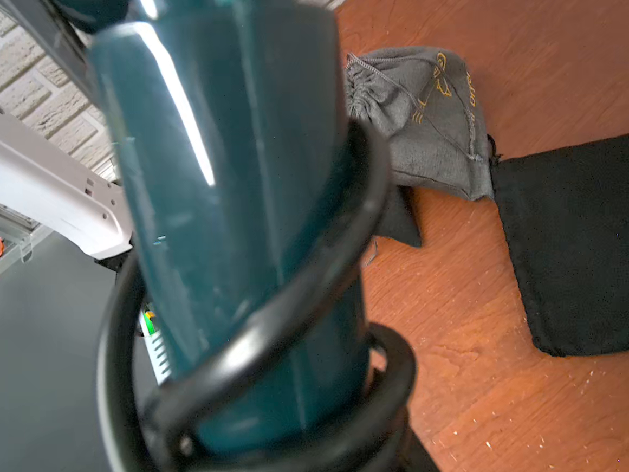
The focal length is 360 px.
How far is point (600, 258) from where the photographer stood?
1.200 feet

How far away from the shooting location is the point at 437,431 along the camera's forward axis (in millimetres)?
364

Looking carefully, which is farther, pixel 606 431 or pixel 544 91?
pixel 544 91

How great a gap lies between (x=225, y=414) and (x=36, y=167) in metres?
0.35

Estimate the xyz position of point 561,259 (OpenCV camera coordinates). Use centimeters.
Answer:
(24.4, 2.1, 37.5)

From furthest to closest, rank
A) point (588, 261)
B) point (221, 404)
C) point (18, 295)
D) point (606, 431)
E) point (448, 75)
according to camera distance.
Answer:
point (18, 295), point (448, 75), point (588, 261), point (606, 431), point (221, 404)

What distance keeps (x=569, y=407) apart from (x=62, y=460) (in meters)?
0.58

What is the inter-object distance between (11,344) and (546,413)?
29.10 inches

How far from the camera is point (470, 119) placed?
16.60 inches

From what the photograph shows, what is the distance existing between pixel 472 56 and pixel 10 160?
0.55 m

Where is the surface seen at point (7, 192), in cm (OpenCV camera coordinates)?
(-27.2, -3.6, 30.9)

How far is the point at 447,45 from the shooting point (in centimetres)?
52.7

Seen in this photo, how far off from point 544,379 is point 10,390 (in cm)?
70.6

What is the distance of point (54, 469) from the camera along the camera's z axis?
0.47m

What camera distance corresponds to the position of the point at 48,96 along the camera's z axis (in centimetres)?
56.2

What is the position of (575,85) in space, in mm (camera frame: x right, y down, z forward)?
(314, -170, 449)

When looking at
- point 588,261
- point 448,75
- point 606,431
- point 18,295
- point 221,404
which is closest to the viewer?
point 221,404

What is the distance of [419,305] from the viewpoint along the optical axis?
40.8cm

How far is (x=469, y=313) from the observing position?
392 millimetres

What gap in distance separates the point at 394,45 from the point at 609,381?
470 millimetres

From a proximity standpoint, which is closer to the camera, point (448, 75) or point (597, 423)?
point (597, 423)

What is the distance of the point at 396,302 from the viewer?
1.366 ft

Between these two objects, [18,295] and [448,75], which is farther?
[18,295]
